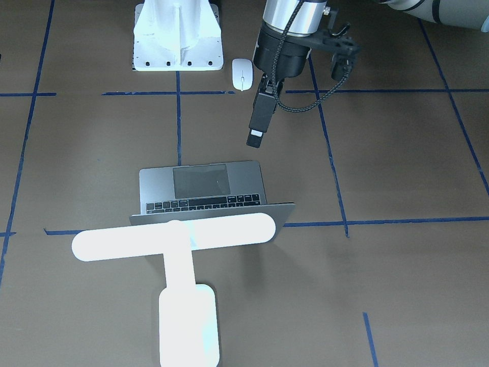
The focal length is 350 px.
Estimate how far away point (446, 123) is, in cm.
100.2
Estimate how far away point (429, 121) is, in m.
1.000
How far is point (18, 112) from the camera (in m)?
0.951
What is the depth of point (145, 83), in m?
1.008
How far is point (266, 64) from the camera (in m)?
0.485
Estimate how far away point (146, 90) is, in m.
0.998
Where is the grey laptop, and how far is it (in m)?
(170, 193), 0.860 m
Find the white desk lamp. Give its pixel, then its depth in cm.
(189, 312), 43.5 cm
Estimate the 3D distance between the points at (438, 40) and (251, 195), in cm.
84.4
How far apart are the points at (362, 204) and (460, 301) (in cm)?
29.1
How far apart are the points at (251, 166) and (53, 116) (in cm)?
55.1
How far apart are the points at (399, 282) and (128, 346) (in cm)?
61.9
